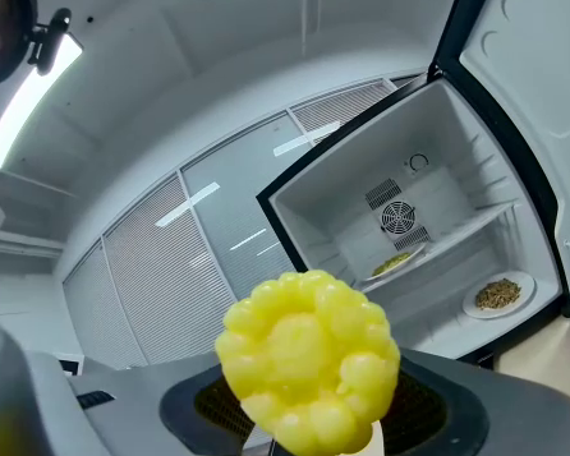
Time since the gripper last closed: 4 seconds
Is the gap between the camera and pixel column 240, row 349 smaller than 3.6cm? Write 1 for yes and 0 for no.
Answer: 0
What's the camera depth reading for the open fridge seen at column 421, row 206?
Answer: I'd say 39.2cm.
How far is the spot seen at column 308, row 362 from me, looking through this camera?
Answer: The camera is 5.9cm from the spot seen at column 308, row 362.
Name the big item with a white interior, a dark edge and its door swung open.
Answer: It is an open refrigerator.
Work out how far pixel column 419, row 164 is from the camera's viewpoint.
Answer: It's 39.2cm away.
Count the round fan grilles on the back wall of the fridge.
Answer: There is one round fan grille.
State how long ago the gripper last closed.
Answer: The gripper last closed 4 seconds ago.
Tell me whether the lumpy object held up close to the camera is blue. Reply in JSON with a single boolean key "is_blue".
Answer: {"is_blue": false}
